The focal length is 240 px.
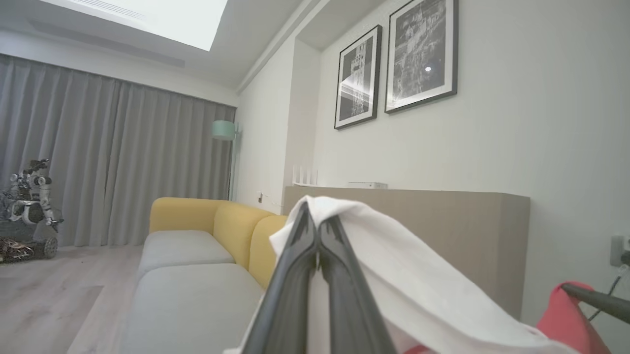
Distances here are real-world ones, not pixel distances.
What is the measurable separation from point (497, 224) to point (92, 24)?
3.798 meters

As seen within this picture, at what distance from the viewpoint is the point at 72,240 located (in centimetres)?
262.5

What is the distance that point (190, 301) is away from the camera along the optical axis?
3.103 ft

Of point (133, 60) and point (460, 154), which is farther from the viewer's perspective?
point (133, 60)

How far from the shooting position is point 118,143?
9.584 feet

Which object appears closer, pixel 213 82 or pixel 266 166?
pixel 266 166

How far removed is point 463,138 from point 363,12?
1236 millimetres

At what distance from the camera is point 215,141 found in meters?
3.538

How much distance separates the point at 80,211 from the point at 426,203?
11.927 feet

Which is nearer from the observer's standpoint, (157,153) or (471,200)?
(471,200)

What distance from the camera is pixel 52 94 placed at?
2.565 meters

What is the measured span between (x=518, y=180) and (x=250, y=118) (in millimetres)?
2718

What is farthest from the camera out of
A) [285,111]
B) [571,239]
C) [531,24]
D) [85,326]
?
[285,111]

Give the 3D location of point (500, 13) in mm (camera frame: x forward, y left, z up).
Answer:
(951, -771, 726)

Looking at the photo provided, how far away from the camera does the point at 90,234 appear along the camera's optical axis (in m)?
2.742

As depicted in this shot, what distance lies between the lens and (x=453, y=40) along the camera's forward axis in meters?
1.085

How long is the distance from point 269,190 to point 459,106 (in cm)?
161.4

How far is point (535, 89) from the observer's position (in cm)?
84.0

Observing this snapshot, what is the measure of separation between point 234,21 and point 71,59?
2115 mm

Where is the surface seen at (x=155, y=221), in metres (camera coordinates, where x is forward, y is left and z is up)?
(2.461, 1.654, -0.357)

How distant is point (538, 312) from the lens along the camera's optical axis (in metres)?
0.774

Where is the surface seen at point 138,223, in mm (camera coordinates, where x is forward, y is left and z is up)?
(3010, 2259, -457)

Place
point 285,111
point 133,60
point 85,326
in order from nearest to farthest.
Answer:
point 85,326, point 285,111, point 133,60
